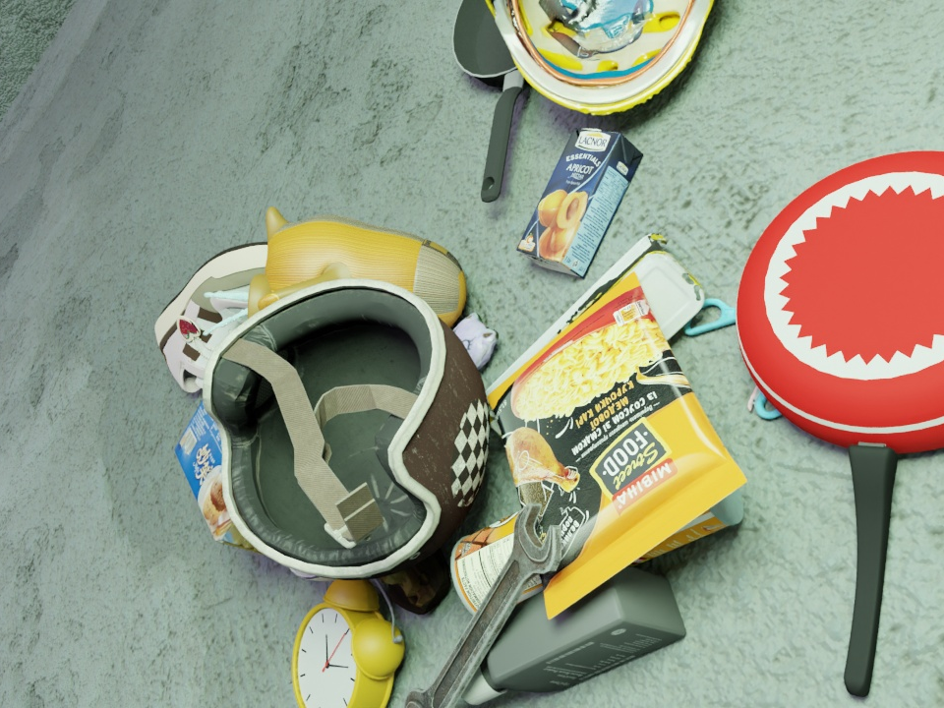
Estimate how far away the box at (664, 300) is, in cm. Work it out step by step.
Opposite edges: (491, 407), (665, 242)
Real size parallel to the image plane ≈ 19.9 cm
Size in pixels = √((665 - 491)² + (407 - 242)²) = 240 px
Focal length ≈ 900 px
Distance = focal length × real size / size in pixels = 900 × 19.9 / 240 = 74.6 cm
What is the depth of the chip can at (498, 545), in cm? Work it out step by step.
Opposite edges: (453, 581), (743, 489)
Real size parallel to the image plane ≈ 22.7 cm
Size in pixels = √((743 - 453)² + (581 - 489)²) = 304 px
Distance = focal length × real size / size in pixels = 900 × 22.7 / 304 = 67.2 cm
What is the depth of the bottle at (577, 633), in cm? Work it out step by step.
Opposite edges: (464, 694), (683, 622)
Real size parallel to the image plane ≈ 16.9 cm
Size in pixels = √((683 - 464)² + (694 - 622)²) = 231 px
Distance = focal length × real size / size in pixels = 900 × 16.9 / 231 = 65.8 cm
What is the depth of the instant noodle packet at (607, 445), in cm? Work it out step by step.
Opposite edges: (536, 354), (644, 557)
Real size parallel to the image plane ≈ 16.3 cm
Size in pixels = √((644 - 536)² + (557 - 354)²) = 230 px
Distance = focal length × real size / size in pixels = 900 × 16.3 / 230 = 63.8 cm
